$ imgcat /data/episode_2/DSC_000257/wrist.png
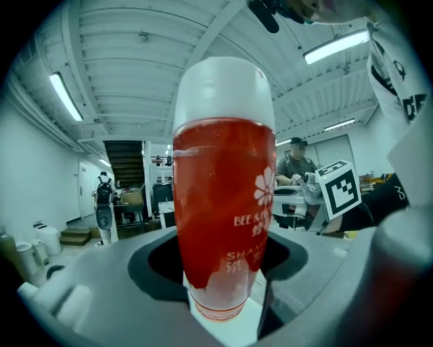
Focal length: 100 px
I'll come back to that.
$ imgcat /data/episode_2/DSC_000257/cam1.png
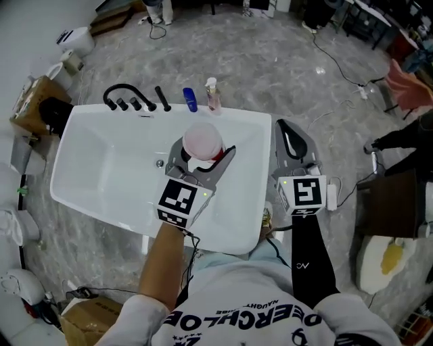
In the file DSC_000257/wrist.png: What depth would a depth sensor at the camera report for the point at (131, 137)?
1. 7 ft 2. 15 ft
1
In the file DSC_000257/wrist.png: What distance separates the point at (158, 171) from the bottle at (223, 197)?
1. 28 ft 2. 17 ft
1
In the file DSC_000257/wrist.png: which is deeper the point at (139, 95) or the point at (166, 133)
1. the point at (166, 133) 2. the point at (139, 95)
1
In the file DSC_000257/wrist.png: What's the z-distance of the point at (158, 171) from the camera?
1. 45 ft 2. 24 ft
2
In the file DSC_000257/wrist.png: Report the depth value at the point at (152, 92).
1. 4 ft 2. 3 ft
1
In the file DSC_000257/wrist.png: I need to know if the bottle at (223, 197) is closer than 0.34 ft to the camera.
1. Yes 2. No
1
